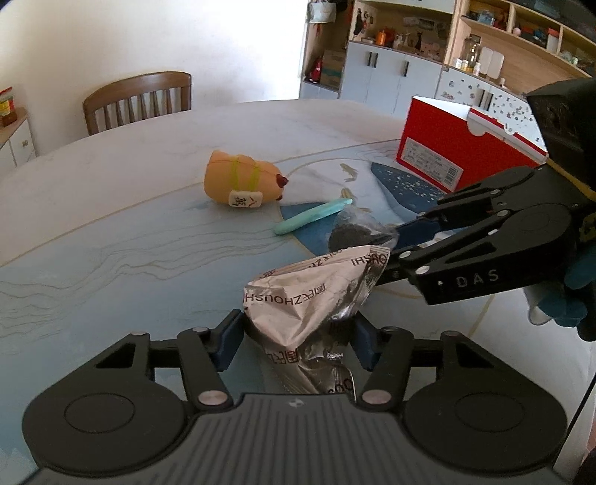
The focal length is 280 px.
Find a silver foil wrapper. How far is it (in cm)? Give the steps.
Location: (298, 307)
Edge pixels: (244, 296), (349, 322)
Size in the image = sqrt((349 - 244)^2 + (322 - 296)^2) = 108 px
True size: about 5.3 cm
Distance = focal length * true size / size in the image = 280 * 5.3 / 108 = 13.7 cm
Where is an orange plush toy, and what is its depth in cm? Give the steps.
Location: (237, 181)
Edge pixels: (206, 171), (282, 193)
Size in the image = sqrt((282 - 206)^2 + (193 - 171)^2) = 79 px
True size: about 7.3 cm
Distance = focal length * true size / size in the image = 280 * 7.3 / 79 = 25.9 cm
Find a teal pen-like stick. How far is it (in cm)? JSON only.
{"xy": [321, 211], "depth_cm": 26.5}
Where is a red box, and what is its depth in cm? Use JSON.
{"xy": [454, 145], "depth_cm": 31.8}
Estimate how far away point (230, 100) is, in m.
1.16
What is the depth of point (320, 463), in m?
0.04
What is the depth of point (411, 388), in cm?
14.9
